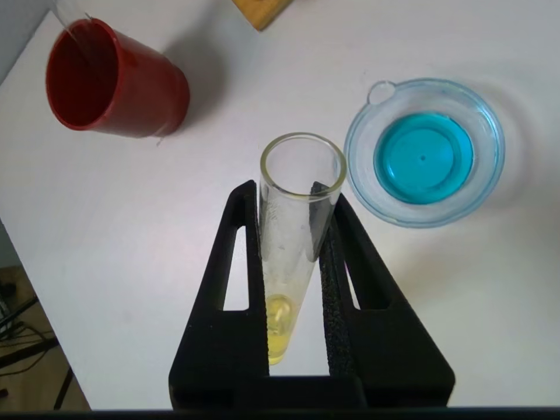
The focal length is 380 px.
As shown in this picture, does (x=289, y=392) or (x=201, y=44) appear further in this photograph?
(x=201, y=44)

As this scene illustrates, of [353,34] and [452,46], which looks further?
[353,34]

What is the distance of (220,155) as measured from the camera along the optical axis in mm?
329

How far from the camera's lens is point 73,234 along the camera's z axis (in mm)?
404

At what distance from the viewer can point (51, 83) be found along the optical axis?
0.925ft

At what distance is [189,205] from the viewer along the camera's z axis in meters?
0.34

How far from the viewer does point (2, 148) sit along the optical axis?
45.0 cm

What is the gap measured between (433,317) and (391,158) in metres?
0.11

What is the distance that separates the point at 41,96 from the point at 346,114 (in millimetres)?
359

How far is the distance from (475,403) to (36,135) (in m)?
0.50

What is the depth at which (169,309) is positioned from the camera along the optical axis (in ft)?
1.17

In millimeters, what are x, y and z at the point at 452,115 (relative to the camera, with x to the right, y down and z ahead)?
(111, -61, 250)

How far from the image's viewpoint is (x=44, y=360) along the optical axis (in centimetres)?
161.0

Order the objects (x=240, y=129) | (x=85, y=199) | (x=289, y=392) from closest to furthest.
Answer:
(x=289, y=392)
(x=240, y=129)
(x=85, y=199)

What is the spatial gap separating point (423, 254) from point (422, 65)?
0.430ft

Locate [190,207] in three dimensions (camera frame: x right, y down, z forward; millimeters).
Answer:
(-83, -2, 343)

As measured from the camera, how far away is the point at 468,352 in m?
0.26
